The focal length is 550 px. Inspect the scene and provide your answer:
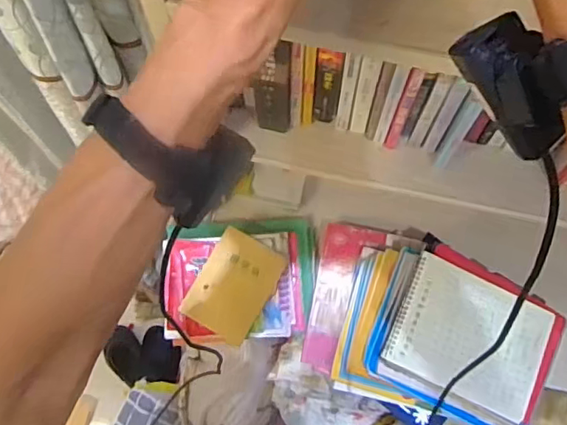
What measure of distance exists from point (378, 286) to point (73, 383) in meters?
0.72

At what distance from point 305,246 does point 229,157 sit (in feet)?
2.31

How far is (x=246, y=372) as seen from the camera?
1310 millimetres

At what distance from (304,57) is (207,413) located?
1.02 m

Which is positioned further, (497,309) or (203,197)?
(497,309)

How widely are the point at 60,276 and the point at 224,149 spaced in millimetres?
131

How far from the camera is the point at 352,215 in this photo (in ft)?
3.63

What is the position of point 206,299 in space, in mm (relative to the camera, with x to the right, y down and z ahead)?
(-140, 157, 997)

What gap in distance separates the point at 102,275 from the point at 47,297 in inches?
1.22

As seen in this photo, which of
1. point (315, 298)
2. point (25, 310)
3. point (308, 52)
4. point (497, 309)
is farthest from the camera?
point (315, 298)

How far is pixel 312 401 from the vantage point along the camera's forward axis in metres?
1.32

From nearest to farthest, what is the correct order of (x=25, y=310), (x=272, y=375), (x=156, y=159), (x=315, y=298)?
(x=25, y=310), (x=156, y=159), (x=315, y=298), (x=272, y=375)

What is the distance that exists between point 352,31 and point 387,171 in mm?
368

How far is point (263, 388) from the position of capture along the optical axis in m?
1.38

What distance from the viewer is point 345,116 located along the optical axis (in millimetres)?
716

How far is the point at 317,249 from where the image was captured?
3.513 feet

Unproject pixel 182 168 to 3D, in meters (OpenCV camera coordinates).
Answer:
(-0.066, -0.029, 0.361)

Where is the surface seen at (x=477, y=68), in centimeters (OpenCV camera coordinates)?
(9.7, -7.2, 27.8)

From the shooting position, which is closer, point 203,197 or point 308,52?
point 203,197

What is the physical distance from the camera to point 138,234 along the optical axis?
319 mm

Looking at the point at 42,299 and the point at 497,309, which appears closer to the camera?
the point at 42,299

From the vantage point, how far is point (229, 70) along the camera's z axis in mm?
307

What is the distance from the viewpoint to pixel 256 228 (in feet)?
3.64
